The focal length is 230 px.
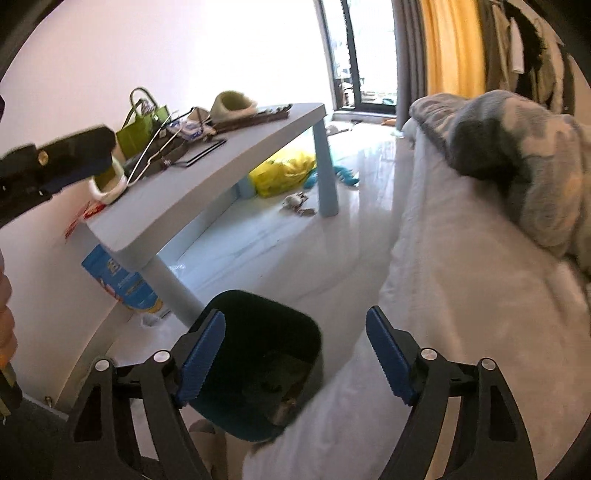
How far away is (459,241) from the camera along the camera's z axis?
0.19 meters

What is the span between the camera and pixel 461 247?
0.18 m

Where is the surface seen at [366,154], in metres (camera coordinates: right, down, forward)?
(0.450, -0.595, 1.291)

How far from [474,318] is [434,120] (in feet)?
1.29

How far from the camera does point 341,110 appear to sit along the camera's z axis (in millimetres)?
1914

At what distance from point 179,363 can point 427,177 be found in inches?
15.60

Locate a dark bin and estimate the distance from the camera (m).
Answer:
(258, 372), 0.540 m

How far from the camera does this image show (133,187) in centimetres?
42.8

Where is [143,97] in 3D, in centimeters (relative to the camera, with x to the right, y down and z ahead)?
(-50.9, -51.2, 50.6)

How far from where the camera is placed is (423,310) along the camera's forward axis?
149 mm

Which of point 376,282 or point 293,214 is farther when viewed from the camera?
point 293,214

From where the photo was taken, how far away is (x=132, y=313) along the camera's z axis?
0.73m

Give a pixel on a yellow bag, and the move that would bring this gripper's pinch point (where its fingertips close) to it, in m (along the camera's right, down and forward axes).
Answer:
[283,171], offset (-0.057, -0.411, 0.921)

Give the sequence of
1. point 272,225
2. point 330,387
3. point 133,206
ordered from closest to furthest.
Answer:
point 330,387
point 133,206
point 272,225

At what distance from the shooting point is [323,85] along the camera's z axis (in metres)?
1.65

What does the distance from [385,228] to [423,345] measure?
76.2 centimetres

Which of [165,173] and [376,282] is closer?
[165,173]

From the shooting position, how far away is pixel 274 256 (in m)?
0.83

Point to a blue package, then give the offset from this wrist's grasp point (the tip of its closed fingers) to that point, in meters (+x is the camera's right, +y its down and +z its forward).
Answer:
(122, 283), offset (-0.563, 0.073, 0.450)

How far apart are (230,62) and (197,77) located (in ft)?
0.76
